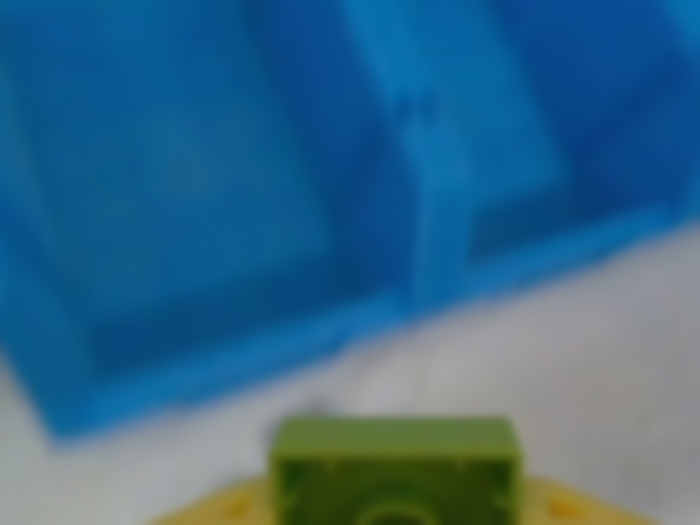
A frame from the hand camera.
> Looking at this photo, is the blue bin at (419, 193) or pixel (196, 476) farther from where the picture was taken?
Pixel (196, 476).
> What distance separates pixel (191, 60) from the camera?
341 mm.
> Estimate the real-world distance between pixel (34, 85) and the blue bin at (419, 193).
211 mm.
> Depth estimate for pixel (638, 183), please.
325 mm.
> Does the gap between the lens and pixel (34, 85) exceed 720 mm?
No.
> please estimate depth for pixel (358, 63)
240 mm.
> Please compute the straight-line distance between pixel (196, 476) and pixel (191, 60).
211 mm.
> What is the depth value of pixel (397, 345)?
315 mm.
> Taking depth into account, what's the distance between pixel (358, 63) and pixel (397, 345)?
140 mm.
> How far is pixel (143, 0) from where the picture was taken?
346 mm.
